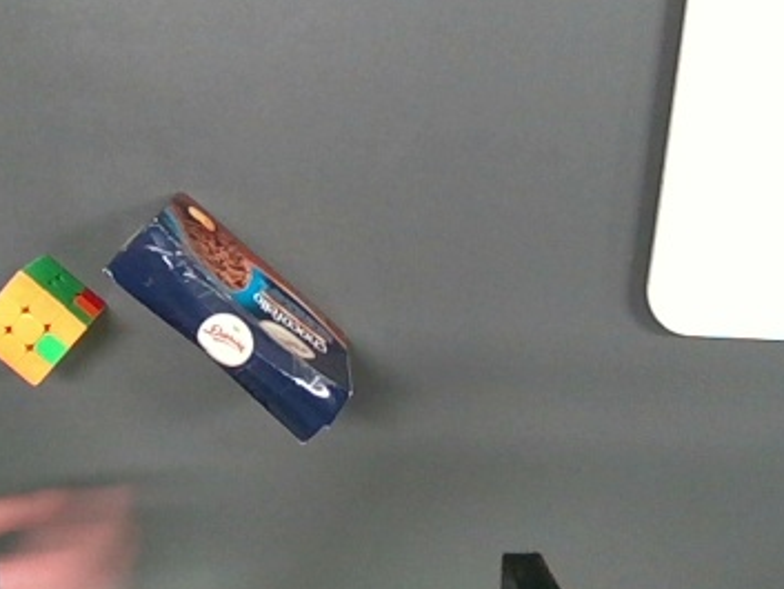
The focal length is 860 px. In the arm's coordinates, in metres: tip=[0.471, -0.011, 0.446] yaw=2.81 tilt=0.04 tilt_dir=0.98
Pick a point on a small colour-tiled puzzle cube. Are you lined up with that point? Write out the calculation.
Small colour-tiled puzzle cube: pixel (16, 336)
Where the gripper would land: (289, 238)
Gap right in the image ≈ -0.168 m
Gap up in the image ≈ -0.055 m
Image right, in the arm's axes = (cos(yaw), sin(yaw)) = (cos(2.81), sin(2.81)) = (-0.946, 0.326)
Image up, in the arm's axes = (-sin(yaw), cos(yaw)) = (-0.326, -0.946)
Move = gap right × image right + gap up × image up = -0.168 × (-0.946, 0.326) + (-0.055) × (-0.326, -0.946) = (0.177, -0.003) m
Target = tip + move = (0.471, -0.011) + (0.177, -0.003) = (0.648, -0.014) m
Distance to move = √(0.177² + (-0.003)²) = 0.177 m
Lined up (within 0.02 m)? 0.177 ≥ 0.02, so no
